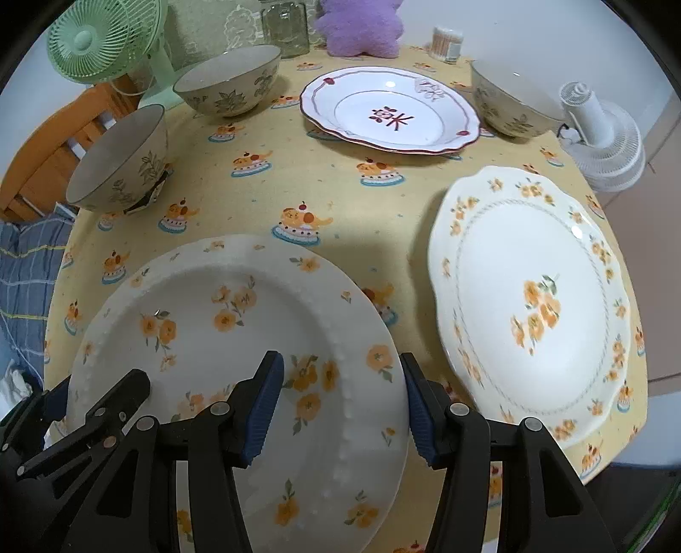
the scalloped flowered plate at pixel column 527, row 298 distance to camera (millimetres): 155
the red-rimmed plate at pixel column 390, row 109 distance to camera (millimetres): 225
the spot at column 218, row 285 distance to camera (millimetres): 123
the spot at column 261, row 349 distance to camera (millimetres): 123
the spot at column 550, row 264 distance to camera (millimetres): 162
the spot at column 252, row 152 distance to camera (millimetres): 213
